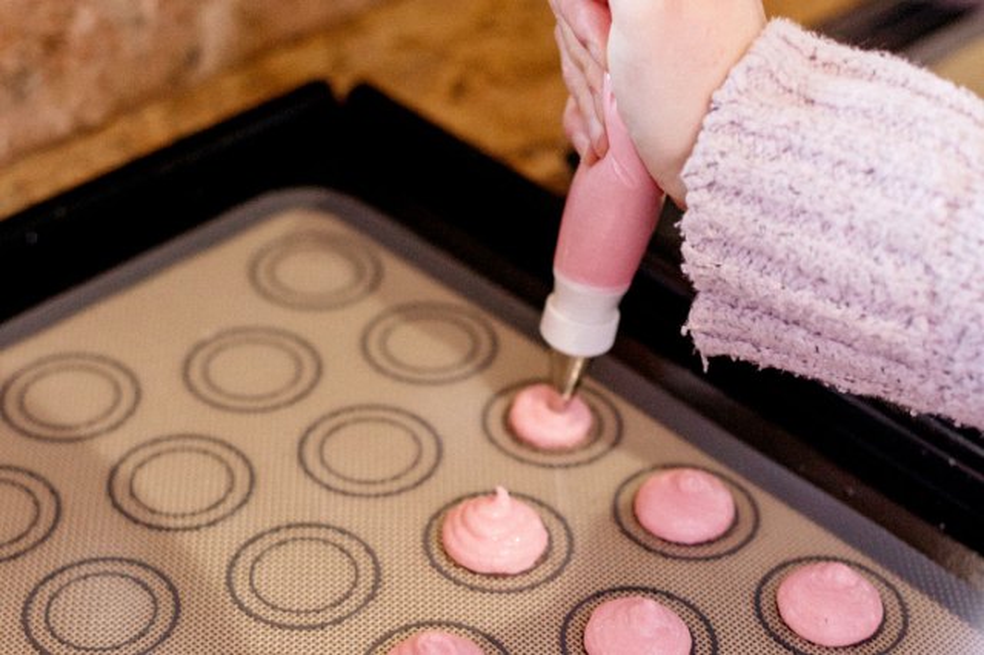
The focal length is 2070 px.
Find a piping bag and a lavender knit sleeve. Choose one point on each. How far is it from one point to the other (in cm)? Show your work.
Piping bag: pixel (598, 251), depth ≈ 70.0 cm
Lavender knit sleeve: pixel (841, 223), depth ≈ 62.6 cm
Gap in the image plane ≈ 7.0 cm
Depth gap = 70.0 - 62.6 = 7.4 cm
Straight-line distance = √(gap in the image plane² + depth gap²) = √(7.0² + 7.4²) = 10.2 cm
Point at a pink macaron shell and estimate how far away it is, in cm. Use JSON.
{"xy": [829, 605], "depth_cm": 71.7}
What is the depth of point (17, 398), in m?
0.79
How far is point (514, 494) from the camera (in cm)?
76.7
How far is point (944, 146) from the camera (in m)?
0.62
